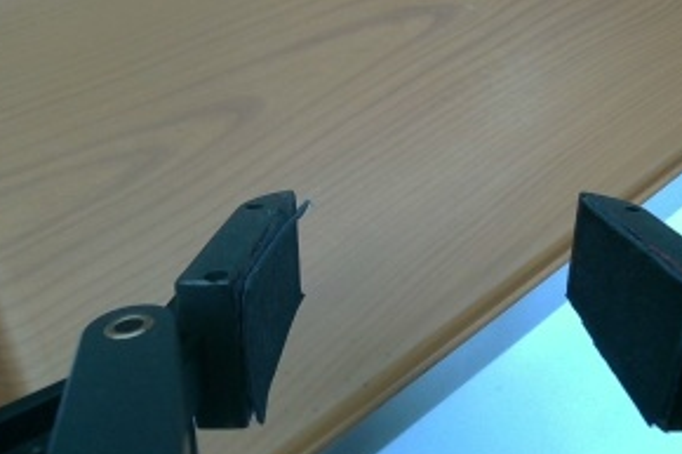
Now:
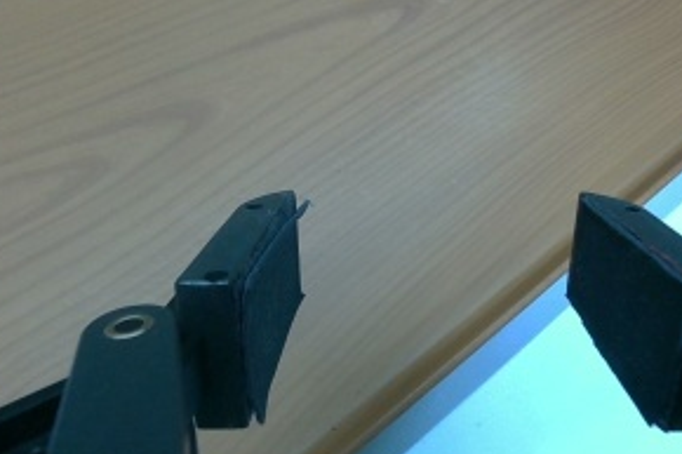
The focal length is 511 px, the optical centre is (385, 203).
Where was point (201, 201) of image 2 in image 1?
[250, 183]
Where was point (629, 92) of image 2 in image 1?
[649, 89]
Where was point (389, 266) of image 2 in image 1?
[419, 244]
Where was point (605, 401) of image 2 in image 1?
hidden
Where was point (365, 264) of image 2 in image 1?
[397, 241]
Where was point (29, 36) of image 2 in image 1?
[102, 42]
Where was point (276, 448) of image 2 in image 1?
[314, 399]
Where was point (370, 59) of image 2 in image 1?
[404, 60]
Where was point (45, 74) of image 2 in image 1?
[115, 74]
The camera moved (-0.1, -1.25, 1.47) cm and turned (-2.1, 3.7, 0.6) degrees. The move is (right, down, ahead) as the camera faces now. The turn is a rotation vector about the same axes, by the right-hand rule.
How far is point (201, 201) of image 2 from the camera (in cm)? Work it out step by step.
Match in image 1: (250, 183)
Lens distortion: small
Without the rotation = (250, 183) rotated by (2.1, -3.7, -0.6) degrees = (213, 165)
Parallax in y = 165 − 201 = -36 px
Pixels from centre = 165 − 203 = -38 px
Depth = (focal length × move down − pixels from centre × move ahead) ÷ parallax = (511 × (-1.25) − (-38) × 1.47) ÷ (-36) = (-638.75 − (-55.86)) ÷ (-36) = -582.89 ÷ (-36) = 16.2 cm
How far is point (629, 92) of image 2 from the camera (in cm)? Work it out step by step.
Match in image 1: (649, 89)
Lens distortion: small
Without the rotation = (649, 89) rotated by (2.1, -3.7, -0.6) degrees = (609, 70)
Parallax in y = 70 − 92 = -22 px
Pixels from centre = 70 − 203 = -133 px
Depth = (focal length × move down − pixels from centre × move ahead) ÷ parallax = (511 × (-1.25) − (-133) × 1.47) ÷ (-22) = (-638.75 − (-195.51)) ÷ (-22) = -443.24 ÷ (-22) = 20.1 cm
